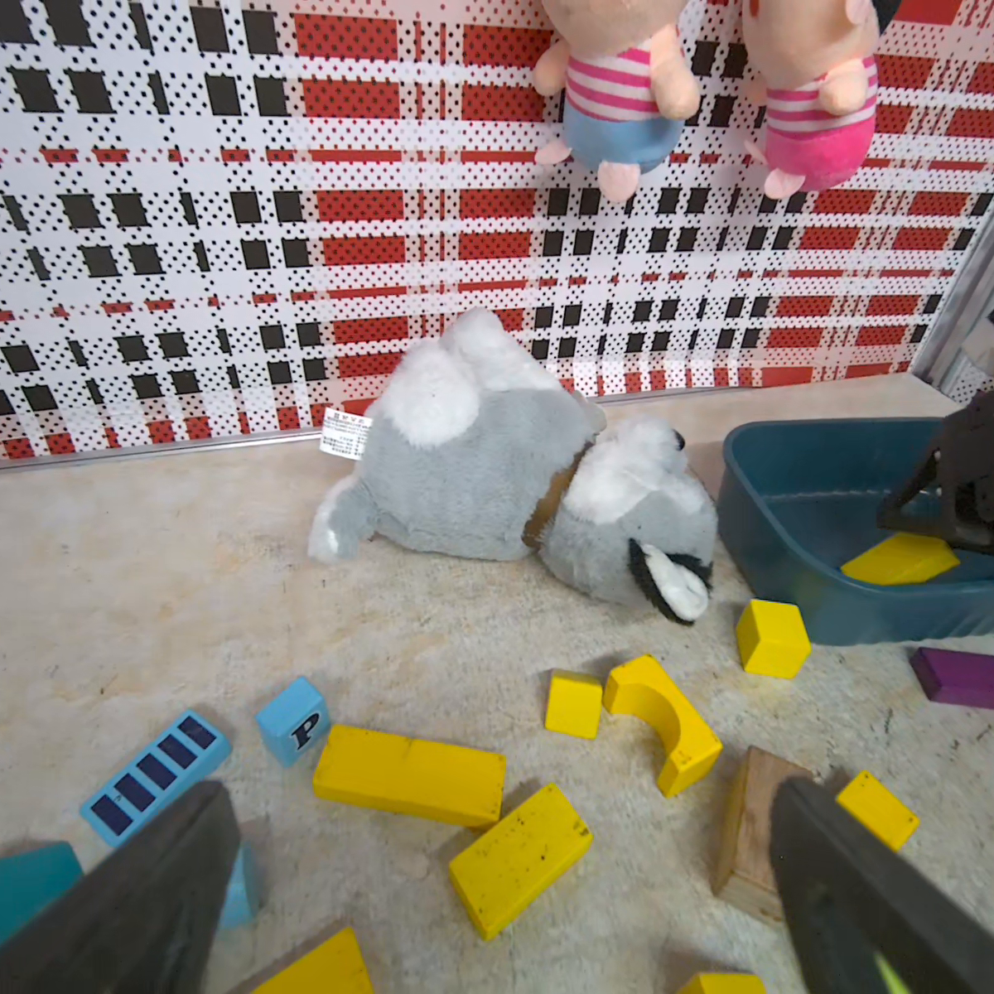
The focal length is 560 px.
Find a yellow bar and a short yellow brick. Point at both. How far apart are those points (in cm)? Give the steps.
Yellow bar: pixel (408, 776), depth ≈ 27.1 cm
Short yellow brick: pixel (520, 859), depth ≈ 24.8 cm
Gap in the image plane ≈ 5.8 cm
Depth gap = 27.1 - 24.8 = 2.3 cm
Total distance = √(gap in the image plane² + depth gap²) = √(5.8² + 2.3²) = 6.2 cm
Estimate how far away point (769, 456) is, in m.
0.444
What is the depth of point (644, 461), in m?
0.333
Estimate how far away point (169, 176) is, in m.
0.405
